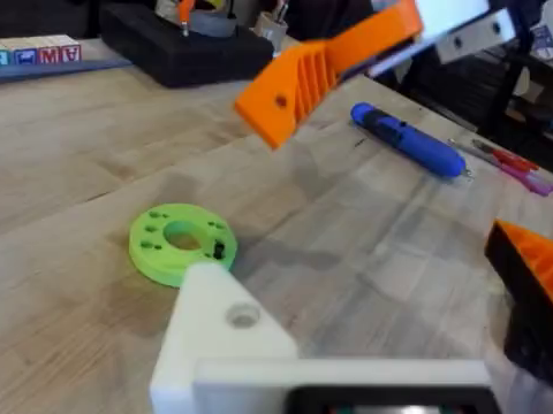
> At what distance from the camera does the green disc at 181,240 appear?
15.0 in
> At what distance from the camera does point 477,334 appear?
15.8 in
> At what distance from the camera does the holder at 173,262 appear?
13.3 in
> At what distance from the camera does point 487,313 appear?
16.9 in
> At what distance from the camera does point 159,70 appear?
24.1 in
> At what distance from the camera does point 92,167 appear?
17.1 in
